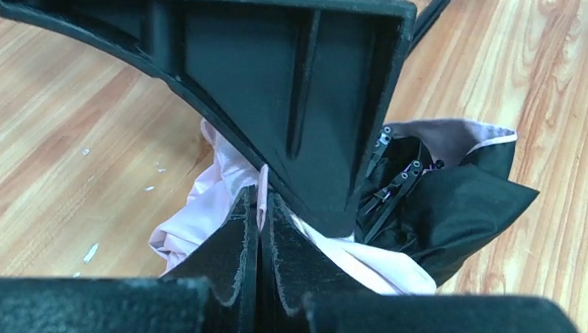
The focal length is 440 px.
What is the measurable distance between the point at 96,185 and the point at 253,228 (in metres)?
0.126

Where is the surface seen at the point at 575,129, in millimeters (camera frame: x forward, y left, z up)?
(244, -151, 20)

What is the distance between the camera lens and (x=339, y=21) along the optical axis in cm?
11.1

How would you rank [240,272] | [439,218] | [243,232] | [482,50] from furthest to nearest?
1. [482,50]
2. [439,218]
3. [243,232]
4. [240,272]

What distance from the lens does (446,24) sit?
0.923ft

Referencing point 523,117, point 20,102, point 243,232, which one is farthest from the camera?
point 523,117

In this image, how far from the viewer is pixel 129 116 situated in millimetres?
224

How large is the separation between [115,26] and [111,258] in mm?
116

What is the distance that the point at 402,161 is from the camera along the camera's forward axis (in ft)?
0.588

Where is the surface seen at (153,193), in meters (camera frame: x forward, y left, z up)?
(0.202, 0.066, -0.013)

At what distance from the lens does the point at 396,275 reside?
14.1cm

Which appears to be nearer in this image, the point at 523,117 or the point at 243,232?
the point at 243,232

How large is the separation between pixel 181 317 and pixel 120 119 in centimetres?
21.0

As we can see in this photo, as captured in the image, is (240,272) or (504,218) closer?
(240,272)

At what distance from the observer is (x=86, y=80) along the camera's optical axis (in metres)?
0.234

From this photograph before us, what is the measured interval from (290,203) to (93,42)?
7.0cm

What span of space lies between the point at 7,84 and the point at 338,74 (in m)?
0.204

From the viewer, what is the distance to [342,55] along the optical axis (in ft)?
0.377

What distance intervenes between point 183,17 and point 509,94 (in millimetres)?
210

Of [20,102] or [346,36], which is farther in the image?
[20,102]

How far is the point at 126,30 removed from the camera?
0.103 metres

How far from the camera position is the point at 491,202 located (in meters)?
0.156

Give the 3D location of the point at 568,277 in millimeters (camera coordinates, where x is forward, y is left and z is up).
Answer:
(199, -119, -48)
